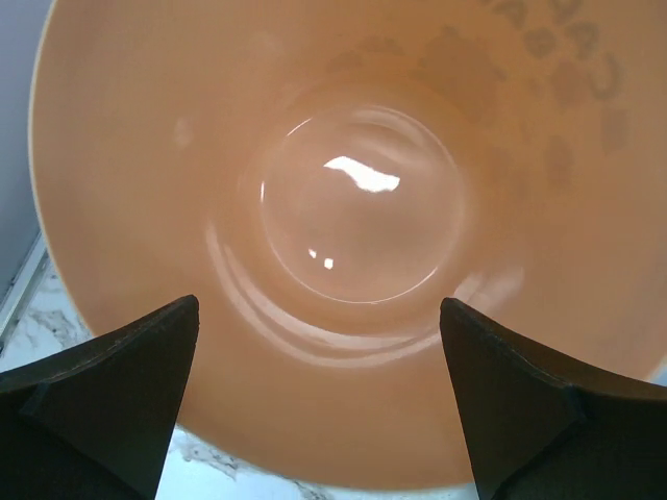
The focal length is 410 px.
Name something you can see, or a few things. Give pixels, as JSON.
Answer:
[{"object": "empty orange cup", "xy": [354, 208]}]

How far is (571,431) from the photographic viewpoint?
66 mm

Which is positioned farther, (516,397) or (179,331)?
(179,331)

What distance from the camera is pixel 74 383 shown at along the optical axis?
7.8cm

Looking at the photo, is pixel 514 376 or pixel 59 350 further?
pixel 59 350

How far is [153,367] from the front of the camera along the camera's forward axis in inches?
4.39

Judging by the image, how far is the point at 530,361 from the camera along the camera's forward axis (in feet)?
0.282

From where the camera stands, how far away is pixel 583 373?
7.9 centimetres

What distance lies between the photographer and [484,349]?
0.105 m

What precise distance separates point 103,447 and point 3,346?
358 millimetres

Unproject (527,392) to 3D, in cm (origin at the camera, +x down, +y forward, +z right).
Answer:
(2.8, 8.1, 3.8)

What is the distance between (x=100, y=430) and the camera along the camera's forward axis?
0.284ft

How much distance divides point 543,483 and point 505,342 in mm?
31

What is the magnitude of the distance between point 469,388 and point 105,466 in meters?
0.093

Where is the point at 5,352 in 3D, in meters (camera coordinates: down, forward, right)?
(0.084, 0.349, -0.286)

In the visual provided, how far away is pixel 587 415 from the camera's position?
6.2 cm

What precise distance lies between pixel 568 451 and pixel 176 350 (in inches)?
4.21
